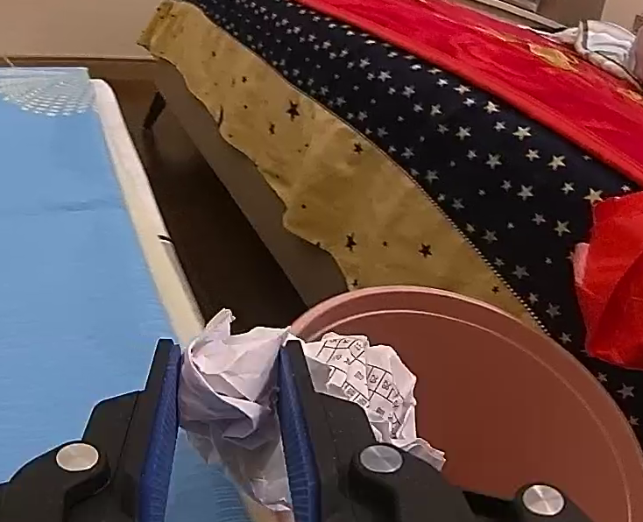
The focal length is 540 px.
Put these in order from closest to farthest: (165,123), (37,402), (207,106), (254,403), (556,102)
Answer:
(254,403), (37,402), (556,102), (207,106), (165,123)

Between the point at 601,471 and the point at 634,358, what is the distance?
16.8cm

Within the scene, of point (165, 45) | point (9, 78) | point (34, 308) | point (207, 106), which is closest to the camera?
point (34, 308)

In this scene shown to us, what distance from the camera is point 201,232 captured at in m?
1.005

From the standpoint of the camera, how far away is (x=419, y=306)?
1.186ft

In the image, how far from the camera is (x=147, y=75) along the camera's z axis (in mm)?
1499

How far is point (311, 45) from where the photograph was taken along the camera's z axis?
598 mm

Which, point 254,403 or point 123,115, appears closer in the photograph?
point 254,403

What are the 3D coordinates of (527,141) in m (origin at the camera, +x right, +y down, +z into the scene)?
(0.155, -0.084, 0.373)

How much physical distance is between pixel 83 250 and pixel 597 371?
34.2 centimetres

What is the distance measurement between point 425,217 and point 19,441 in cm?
35.9

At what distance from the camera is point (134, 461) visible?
7.7cm

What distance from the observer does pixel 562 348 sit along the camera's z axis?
355 millimetres

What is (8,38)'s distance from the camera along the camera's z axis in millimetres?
1232

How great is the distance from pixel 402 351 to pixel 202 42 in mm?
733

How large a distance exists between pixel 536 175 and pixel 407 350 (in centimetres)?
15.4

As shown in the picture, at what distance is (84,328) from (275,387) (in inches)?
6.05

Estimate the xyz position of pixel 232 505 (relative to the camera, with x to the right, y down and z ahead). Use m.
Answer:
(-0.029, 0.089, 0.180)

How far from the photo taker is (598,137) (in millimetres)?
351

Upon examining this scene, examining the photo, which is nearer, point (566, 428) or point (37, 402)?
point (37, 402)

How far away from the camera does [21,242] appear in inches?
10.99

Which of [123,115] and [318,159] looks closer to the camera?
[318,159]

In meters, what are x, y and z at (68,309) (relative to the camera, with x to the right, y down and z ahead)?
(-0.125, 0.026, 0.248)
